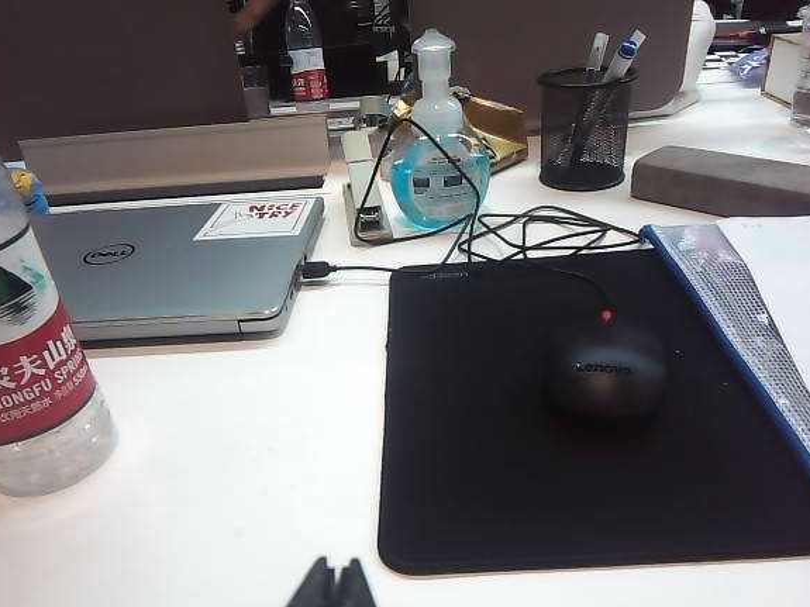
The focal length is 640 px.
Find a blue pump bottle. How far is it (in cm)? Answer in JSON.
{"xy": [437, 169], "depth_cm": 53.9}
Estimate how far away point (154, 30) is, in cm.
72.6
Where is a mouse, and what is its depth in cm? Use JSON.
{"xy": [606, 369], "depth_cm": 31.9}
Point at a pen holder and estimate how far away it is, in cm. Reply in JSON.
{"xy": [588, 127], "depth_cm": 59.4}
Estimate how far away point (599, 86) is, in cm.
57.3
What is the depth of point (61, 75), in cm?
75.4
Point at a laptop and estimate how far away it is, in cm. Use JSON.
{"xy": [166, 261], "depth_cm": 50.3}
